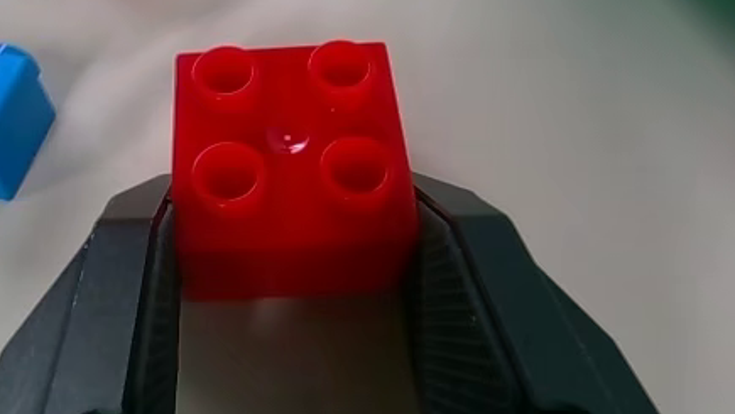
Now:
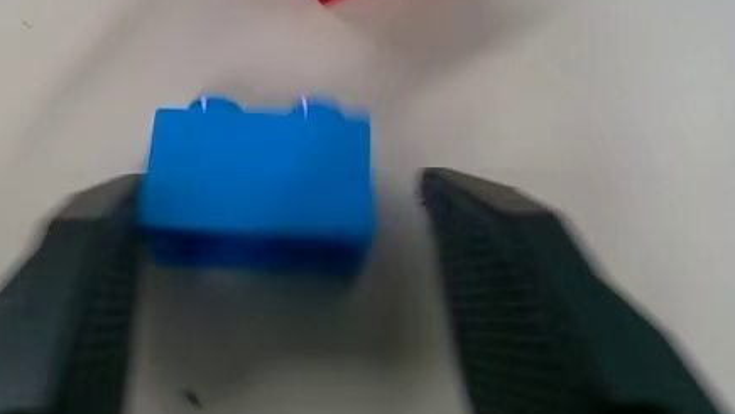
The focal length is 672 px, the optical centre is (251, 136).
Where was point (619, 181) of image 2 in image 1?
hidden
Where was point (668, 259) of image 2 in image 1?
hidden
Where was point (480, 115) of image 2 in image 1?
hidden
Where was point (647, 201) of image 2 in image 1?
hidden
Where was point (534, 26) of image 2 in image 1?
out of view
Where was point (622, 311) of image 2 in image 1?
on the gripper
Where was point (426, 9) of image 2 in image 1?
out of view
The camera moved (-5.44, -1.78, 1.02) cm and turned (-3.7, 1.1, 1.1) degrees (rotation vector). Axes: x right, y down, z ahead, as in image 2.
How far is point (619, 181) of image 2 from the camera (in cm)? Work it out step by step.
Match in image 1: hidden, so can't triangulate
Depth ≈ 10.8 cm
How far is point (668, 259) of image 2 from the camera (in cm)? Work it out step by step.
Match in image 1: hidden, so can't triangulate
Depth ≈ 10.0 cm
